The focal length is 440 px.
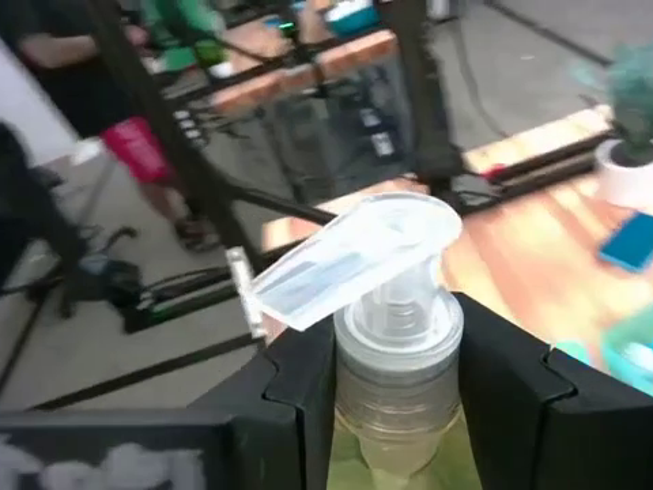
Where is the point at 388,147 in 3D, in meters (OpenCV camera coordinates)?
(0.314, -0.488, 2.199)

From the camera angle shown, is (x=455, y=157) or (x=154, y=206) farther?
(x=154, y=206)

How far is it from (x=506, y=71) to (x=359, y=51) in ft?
5.84

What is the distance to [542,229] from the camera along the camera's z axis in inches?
27.42

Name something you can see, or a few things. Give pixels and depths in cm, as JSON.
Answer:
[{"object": "bottle", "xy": [388, 339], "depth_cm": 8.6}]

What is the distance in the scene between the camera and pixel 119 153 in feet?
6.26

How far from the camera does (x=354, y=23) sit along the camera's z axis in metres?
1.68

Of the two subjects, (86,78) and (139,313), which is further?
(86,78)

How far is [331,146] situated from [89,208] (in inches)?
78.18

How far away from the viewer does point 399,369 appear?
0.276ft

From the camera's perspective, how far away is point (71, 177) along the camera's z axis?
387.0cm

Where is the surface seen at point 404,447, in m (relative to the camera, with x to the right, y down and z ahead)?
(0.017, 0.045, 0.097)

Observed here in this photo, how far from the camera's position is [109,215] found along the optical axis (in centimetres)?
312.9

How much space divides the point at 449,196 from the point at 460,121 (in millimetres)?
2042

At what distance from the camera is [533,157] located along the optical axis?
806 millimetres

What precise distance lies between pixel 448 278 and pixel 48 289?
2.75 metres

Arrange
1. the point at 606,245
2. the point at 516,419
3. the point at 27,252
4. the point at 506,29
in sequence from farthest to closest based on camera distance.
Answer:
the point at 506,29
the point at 27,252
the point at 606,245
the point at 516,419

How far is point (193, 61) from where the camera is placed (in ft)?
5.68
